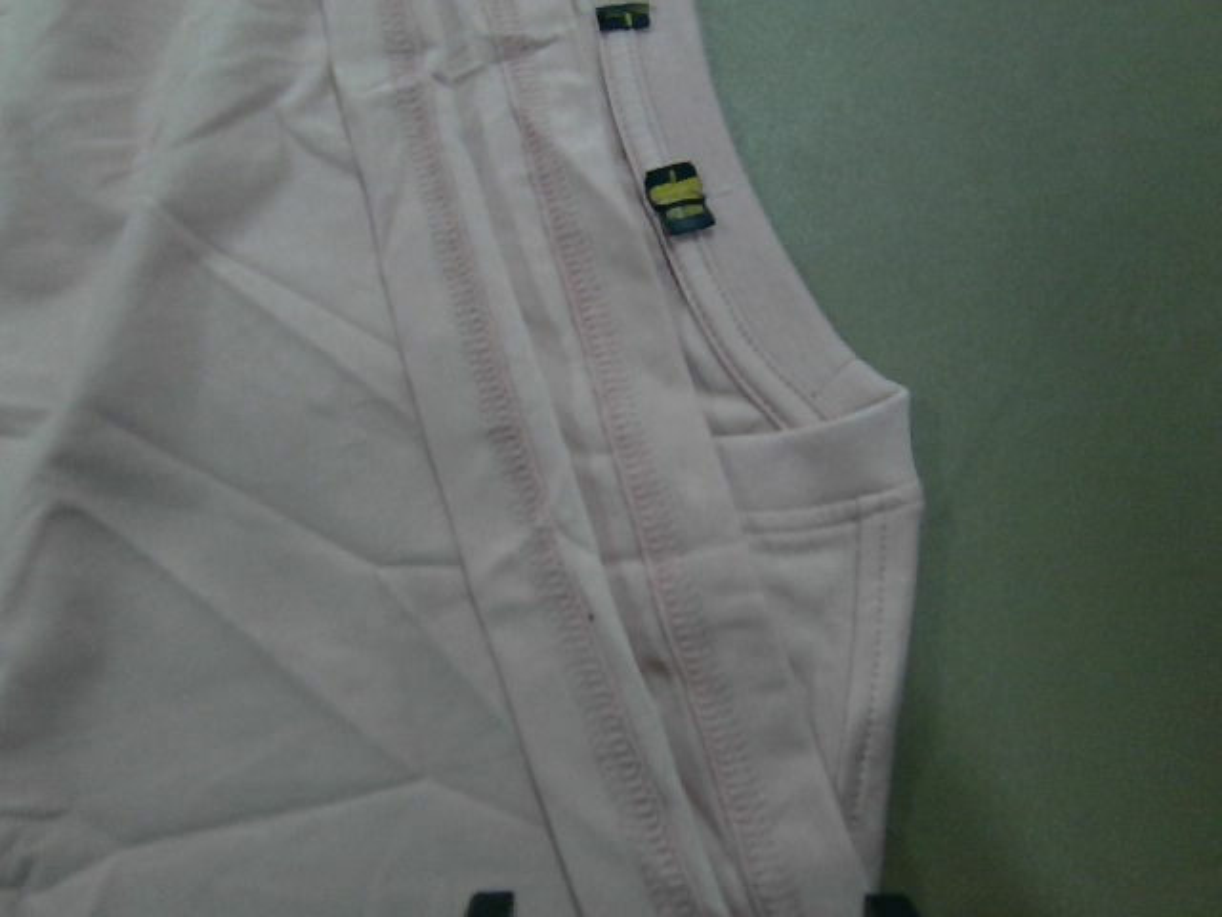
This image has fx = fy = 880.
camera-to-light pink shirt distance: 18.2 cm
